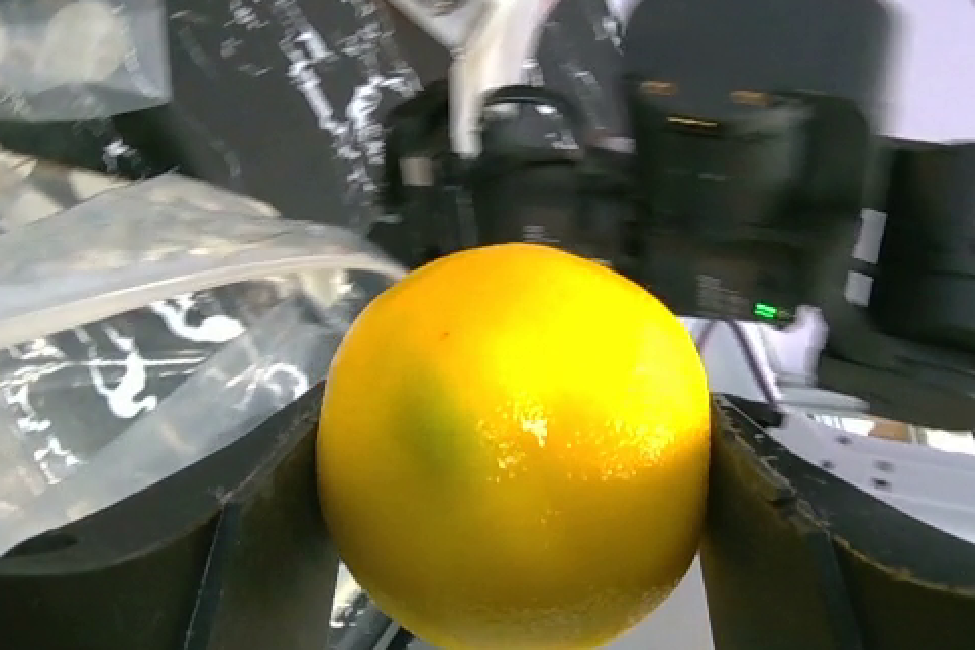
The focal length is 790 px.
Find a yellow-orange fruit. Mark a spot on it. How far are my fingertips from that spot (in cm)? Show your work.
Where the fingertips would meet: at (523, 400), depth ≈ 14.9 cm
Yellow-orange fruit: at (517, 447), depth ≈ 10.3 cm
Forward = object depth − fingertip depth = 10.3 − 14.9 = -4.6 cm
Right of the fingertips ≈ 0.0 cm
Down from the fingertips ≈ 0.0 cm
Total distance = √(forward² + right² + down²) = √((-4.6)² + 0.0² + 0.0²) = 4.6 cm
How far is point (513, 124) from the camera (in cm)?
27.1
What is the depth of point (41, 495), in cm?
29.6
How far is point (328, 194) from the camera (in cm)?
39.7
